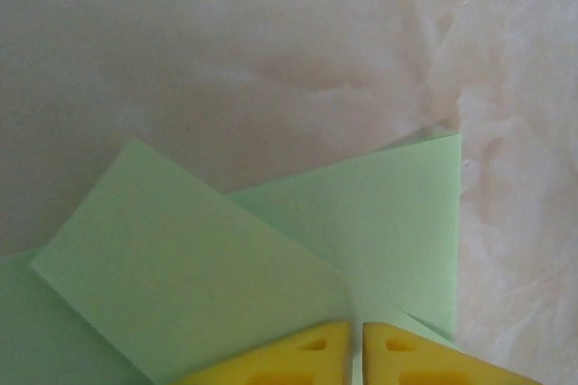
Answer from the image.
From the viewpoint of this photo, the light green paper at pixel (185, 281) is 7 cm away.
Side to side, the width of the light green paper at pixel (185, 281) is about 3 cm.
